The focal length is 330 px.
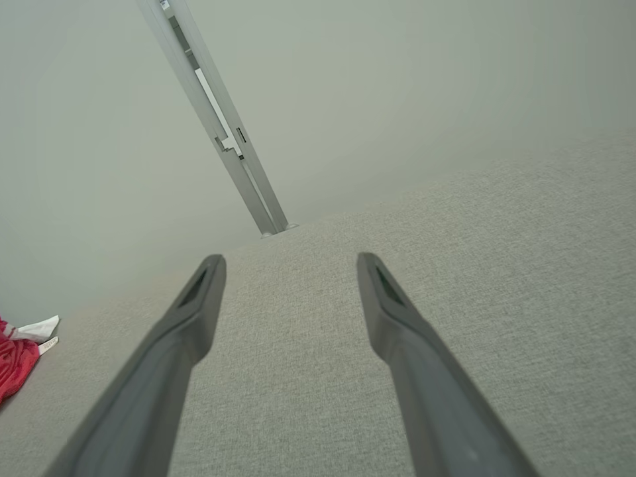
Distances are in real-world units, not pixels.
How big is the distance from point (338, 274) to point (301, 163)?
1.489 feet

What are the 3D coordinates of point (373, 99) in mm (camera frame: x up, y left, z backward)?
(282, -111, -682)

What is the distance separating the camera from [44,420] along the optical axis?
312 mm

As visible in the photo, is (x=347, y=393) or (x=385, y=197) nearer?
(x=347, y=393)

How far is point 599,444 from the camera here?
17.0 cm

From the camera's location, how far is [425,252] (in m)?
0.33

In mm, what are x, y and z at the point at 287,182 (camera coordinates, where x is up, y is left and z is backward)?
(130, 71, -764)

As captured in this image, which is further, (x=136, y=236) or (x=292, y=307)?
(x=136, y=236)

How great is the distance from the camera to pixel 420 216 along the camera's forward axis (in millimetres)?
388

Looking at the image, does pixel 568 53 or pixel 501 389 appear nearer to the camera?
pixel 501 389

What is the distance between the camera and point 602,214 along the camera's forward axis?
29.6 cm

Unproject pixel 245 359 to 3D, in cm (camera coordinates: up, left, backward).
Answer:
(-10.9, 6.5, -28.8)

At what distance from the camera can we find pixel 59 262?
0.85 m

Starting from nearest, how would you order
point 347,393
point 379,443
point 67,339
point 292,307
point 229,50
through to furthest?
point 379,443, point 347,393, point 292,307, point 67,339, point 229,50

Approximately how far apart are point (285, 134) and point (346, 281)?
476mm

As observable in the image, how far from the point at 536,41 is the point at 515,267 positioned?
1.950 ft

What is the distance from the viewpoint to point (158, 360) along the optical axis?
0.217 ft

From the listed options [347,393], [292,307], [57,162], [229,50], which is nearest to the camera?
[347,393]

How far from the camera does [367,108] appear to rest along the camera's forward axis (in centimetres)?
69.1

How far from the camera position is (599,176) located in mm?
344

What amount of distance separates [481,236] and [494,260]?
0.04m

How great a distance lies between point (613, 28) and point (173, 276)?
91.2 centimetres
